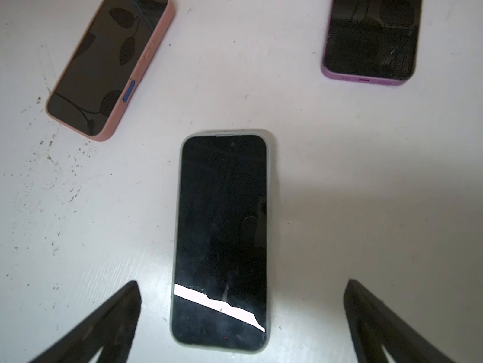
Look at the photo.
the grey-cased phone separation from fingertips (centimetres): 6.2
